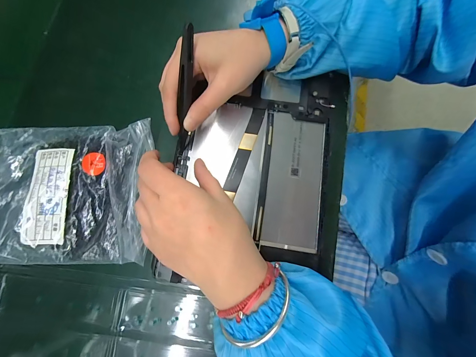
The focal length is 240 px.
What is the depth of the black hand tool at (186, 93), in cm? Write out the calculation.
Edges: (190, 22), (182, 149)
Physical size parallel to the image plane ≈ 10.7 cm
Apparent size = √((190 - 182)² + (149 - 22)²) = 127 px
Depth = focal length · physical size / apparent size = 240 · 10.7 / 127 = 20.2 cm
